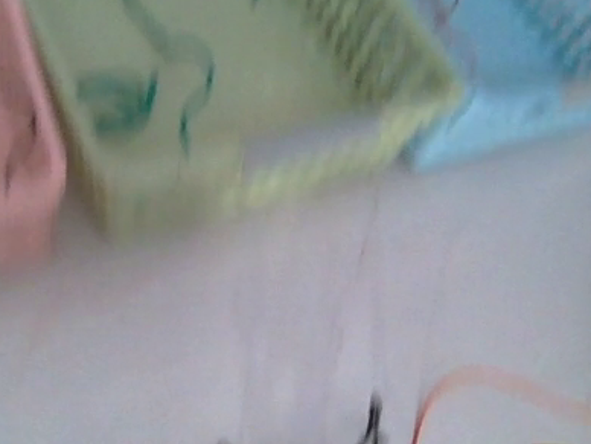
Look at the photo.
Farther one, the spot at x=323, y=80 or the spot at x=31, y=353?
That would be the spot at x=323, y=80.
Estimate the camera's range to the blue basket near x=541, y=118. Report lengths in metres.
I'd say 0.415 m.
Please tell me the depth of the green basket near x=366, y=34 as seen from the camera. Report lengths in metres.
It's 0.393 m away.
Distance from camera to the spot at x=366, y=360: does it exceed 0.5 m? Answer yes or no.
no
How much farther away does the spot at x=261, y=263 sit than the spot at x=328, y=142 in metres?
It's 0.047 m deeper.
Out of the spot at x=436, y=392 and the spot at x=575, y=325, which one is the farther away?
The spot at x=575, y=325 is farther.
Let me check the distance from the spot at x=436, y=392 to the blue basket near x=541, y=118. Report lengths in metres.
I get 0.202 m.
I'd like to know the distance between the spot at x=323, y=80 and the green basket near x=366, y=34. Report lengths in metres.
It comes to 0.046 m.
